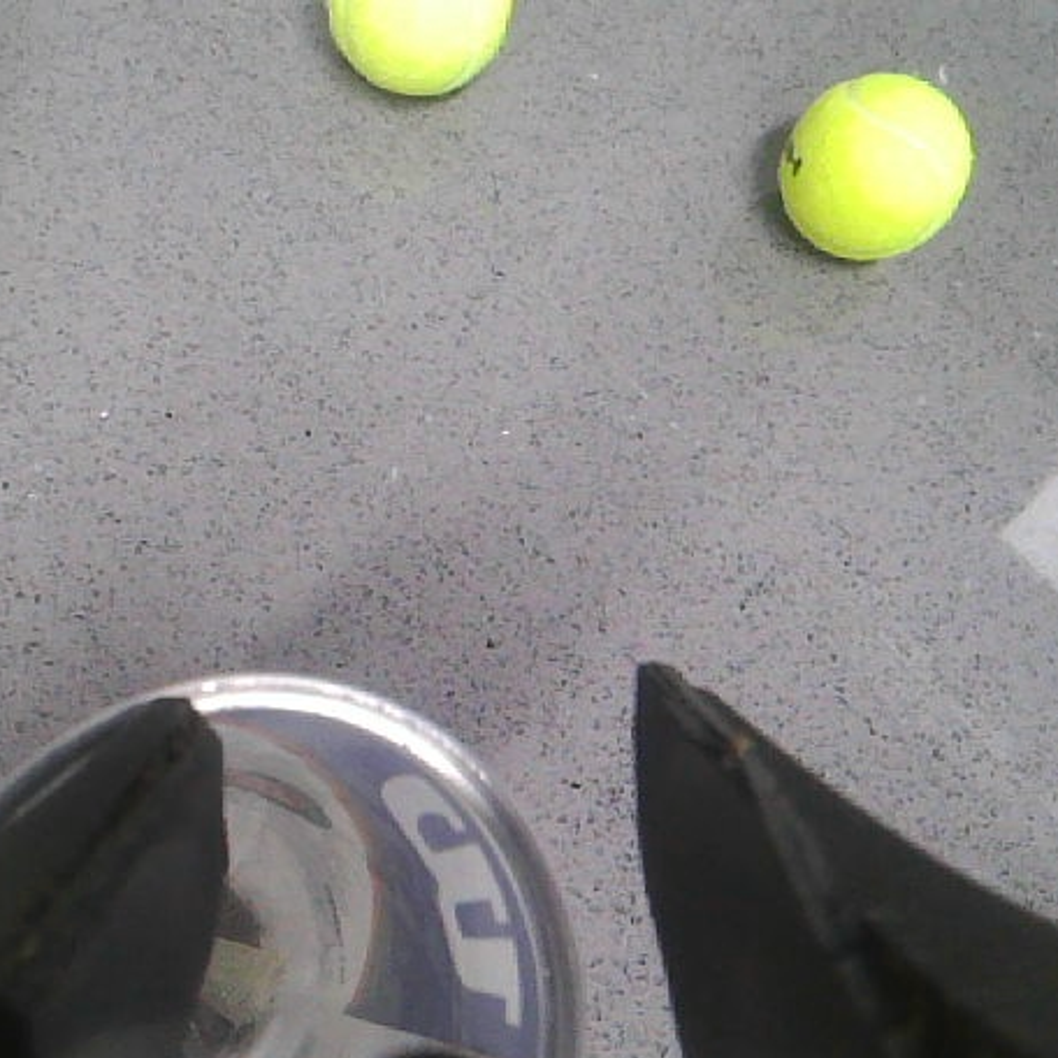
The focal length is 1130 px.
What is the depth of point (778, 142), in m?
0.460
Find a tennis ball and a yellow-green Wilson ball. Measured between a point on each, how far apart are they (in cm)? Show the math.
Tennis ball: at (875, 163), depth ~ 39.7 cm
Yellow-green Wilson ball: at (416, 47), depth ~ 40.2 cm
Offset in the image plane ~ 16.5 cm
Depth offset = 40.2 - 39.7 = 0.5 cm
Total distance = sqrt(offset in the image plane**2 + depth offset**2) = sqrt(16.5**2 + 0.5**2) = 16.5 cm
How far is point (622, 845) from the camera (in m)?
0.343
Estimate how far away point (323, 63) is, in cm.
43.9
